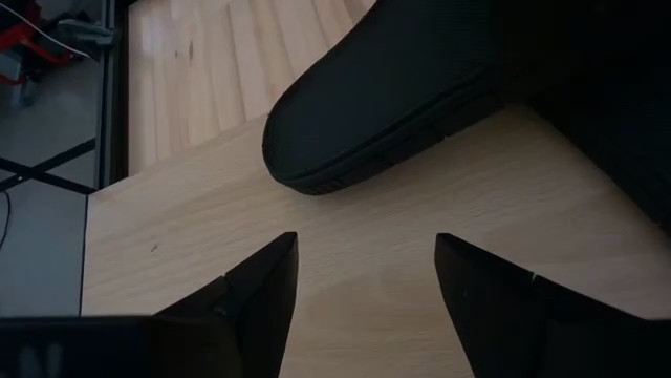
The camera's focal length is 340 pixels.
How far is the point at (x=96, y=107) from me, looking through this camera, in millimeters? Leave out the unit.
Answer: 347
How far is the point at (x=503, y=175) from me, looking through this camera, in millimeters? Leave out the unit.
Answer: 172
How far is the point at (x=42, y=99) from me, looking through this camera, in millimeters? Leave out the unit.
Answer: 2128
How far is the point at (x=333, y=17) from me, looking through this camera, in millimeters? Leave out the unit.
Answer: 312
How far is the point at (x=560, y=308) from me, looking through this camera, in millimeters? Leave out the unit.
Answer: 60
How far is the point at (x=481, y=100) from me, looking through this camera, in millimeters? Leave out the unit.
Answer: 141
